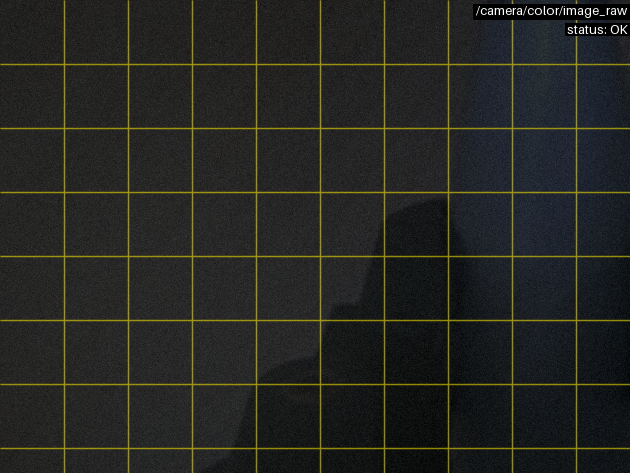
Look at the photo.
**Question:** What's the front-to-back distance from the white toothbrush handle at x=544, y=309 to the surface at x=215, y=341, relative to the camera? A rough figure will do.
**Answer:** 89 millimetres

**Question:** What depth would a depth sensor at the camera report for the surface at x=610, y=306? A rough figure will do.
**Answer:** 87 millimetres

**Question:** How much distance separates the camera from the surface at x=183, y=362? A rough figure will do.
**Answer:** 177 millimetres

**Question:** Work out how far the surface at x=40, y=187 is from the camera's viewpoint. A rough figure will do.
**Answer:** 194 millimetres

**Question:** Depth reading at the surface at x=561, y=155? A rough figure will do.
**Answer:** 85 millimetres

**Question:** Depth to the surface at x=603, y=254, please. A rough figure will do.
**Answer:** 87 millimetres

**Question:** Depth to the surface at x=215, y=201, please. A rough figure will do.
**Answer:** 180 millimetres

